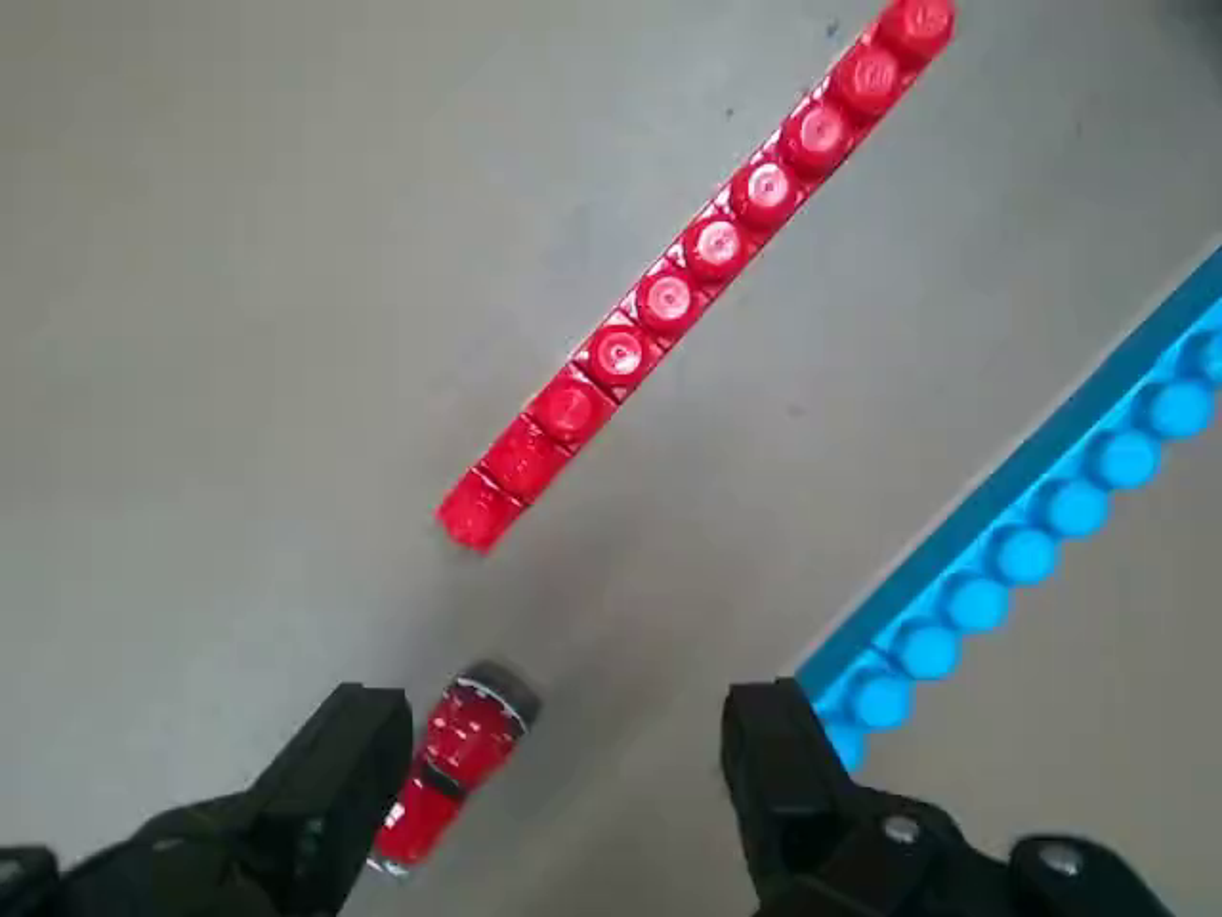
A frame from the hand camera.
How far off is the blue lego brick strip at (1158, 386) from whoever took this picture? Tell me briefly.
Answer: 33.6 cm from the camera.
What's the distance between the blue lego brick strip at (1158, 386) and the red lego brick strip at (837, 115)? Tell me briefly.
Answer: Close to 19.3 cm.
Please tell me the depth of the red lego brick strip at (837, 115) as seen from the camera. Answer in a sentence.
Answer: It's about 31.0 cm away.
